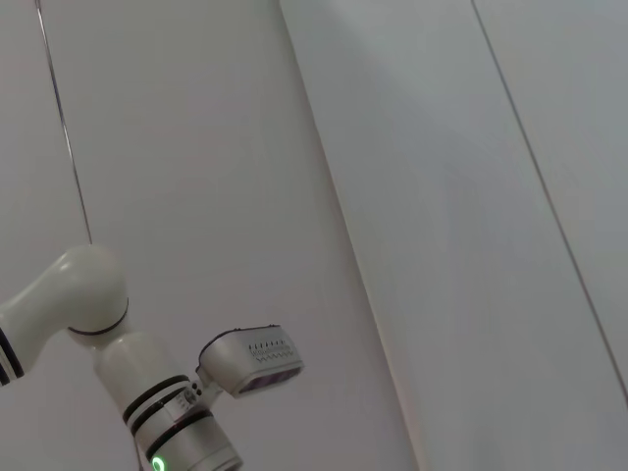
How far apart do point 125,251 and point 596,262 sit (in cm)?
58.0

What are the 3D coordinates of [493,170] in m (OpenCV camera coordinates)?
(0.213, -0.083, 0.738)

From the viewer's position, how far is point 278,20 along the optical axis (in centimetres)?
98.5

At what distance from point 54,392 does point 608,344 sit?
2.090 ft

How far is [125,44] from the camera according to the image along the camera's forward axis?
86.8 cm

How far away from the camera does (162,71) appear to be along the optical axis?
2.893ft

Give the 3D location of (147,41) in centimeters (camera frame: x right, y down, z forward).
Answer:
(-25.5, -28.8, 88.4)

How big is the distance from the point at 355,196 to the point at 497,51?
0.312 meters

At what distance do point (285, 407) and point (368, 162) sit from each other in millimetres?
382

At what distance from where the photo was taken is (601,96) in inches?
24.38

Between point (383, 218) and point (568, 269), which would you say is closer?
point (568, 269)

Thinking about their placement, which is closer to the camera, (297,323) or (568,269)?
(568,269)

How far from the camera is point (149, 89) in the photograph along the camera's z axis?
2.845ft

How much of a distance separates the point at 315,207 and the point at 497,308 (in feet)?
1.062

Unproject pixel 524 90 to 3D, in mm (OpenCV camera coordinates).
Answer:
(237, -170, 696)

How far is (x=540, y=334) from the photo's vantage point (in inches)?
27.48

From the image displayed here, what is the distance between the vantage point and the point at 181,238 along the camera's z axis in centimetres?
83.7

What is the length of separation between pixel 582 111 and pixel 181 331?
563 mm

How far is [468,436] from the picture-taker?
0.814 metres

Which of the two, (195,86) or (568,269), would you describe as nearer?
(568,269)

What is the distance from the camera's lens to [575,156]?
64.9 centimetres
